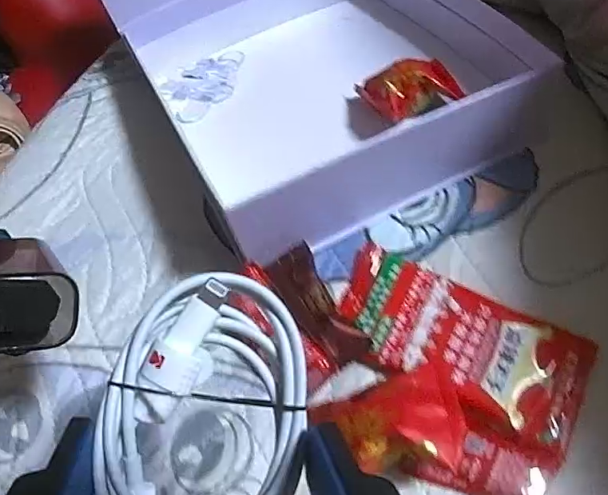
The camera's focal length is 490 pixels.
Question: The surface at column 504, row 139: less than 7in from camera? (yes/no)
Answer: No

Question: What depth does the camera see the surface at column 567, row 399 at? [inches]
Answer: The camera is 8.0in from the surface at column 567, row 399.

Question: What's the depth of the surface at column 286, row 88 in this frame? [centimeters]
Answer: Depth: 34.6cm.

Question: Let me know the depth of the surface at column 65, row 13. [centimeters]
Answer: That's 61.1cm.

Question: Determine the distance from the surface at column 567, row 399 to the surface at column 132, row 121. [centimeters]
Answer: Best guess: 33.4cm.

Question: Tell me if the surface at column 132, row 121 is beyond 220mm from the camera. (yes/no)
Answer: Yes

